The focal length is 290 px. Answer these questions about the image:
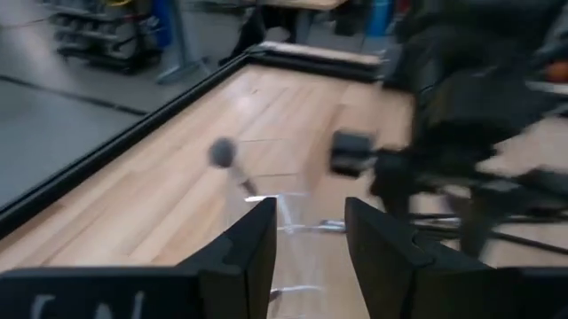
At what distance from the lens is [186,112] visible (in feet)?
1.652

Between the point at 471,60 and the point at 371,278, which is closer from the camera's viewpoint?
the point at 371,278

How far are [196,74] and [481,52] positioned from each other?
2.865 metres

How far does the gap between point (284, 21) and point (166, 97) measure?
116.4 cm

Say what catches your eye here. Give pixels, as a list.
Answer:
- brush [232, 167]

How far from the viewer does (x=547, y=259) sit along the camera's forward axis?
0.289m

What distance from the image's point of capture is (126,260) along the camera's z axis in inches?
10.90

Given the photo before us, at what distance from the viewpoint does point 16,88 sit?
97.35 inches

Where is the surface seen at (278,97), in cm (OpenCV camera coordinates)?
(-1.6, -12.7, 56.0)

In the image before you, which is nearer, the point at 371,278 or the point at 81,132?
the point at 371,278

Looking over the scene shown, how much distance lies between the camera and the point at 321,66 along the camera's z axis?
2.136 ft

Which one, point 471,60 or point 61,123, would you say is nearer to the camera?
point 471,60

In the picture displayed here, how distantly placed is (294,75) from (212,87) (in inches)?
7.26

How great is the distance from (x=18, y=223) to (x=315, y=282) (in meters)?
0.316

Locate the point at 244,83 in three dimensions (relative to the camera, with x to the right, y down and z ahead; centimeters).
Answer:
(-8.8, -16.6, 60.5)

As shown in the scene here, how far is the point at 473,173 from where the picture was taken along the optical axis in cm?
21.0

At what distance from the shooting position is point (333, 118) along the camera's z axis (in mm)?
500

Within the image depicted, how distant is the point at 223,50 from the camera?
319.1 centimetres
